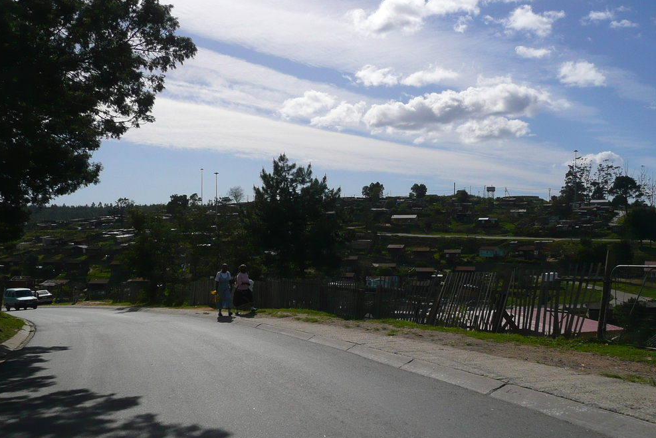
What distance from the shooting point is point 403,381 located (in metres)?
7.33

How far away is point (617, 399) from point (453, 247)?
61.6 meters

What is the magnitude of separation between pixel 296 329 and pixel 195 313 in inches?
334

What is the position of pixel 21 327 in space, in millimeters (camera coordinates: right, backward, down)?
(-9506, -17252, 3358)

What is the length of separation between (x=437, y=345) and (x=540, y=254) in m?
49.0

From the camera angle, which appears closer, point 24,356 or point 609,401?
point 609,401

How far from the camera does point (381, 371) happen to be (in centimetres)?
808

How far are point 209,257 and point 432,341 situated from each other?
38.0 metres

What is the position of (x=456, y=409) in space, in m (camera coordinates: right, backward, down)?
(1.40, -5.91, 2.07)

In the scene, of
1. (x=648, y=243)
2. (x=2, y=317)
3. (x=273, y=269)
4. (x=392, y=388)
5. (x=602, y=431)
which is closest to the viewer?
(x=602, y=431)

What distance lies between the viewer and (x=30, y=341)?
13.9 meters

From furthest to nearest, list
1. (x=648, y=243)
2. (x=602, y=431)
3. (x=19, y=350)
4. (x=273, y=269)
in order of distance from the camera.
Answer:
1. (x=648, y=243)
2. (x=273, y=269)
3. (x=19, y=350)
4. (x=602, y=431)

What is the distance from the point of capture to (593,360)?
27.1ft

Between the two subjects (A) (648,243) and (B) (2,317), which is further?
(A) (648,243)

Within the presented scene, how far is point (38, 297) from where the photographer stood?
50.0m

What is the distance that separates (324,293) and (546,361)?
35.6 feet

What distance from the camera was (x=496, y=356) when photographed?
8746mm

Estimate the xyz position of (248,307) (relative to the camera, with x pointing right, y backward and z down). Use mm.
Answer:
(-2954, -20580, 3327)

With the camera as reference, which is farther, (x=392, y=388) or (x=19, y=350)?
(x=19, y=350)

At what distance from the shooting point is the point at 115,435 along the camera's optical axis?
5.21 m

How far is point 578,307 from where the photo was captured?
417 inches

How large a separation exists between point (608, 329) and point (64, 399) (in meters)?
9.49

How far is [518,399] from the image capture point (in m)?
6.25
